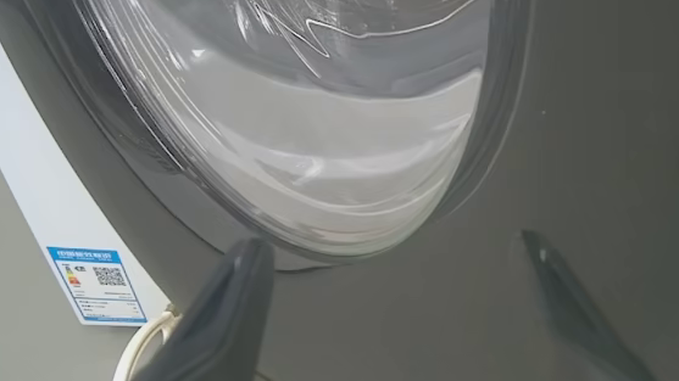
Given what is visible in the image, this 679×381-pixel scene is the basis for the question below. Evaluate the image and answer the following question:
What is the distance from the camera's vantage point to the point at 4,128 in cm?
47.7

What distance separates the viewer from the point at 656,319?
0.400ft

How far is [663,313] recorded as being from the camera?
0.121 metres

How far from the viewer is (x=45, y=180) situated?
50.7 centimetres

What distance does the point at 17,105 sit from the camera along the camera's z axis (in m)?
0.456

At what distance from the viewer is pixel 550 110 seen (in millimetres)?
120

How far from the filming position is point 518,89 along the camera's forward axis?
0.401 ft

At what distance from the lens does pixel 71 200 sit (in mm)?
518

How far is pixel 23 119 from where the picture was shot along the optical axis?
46.6 centimetres
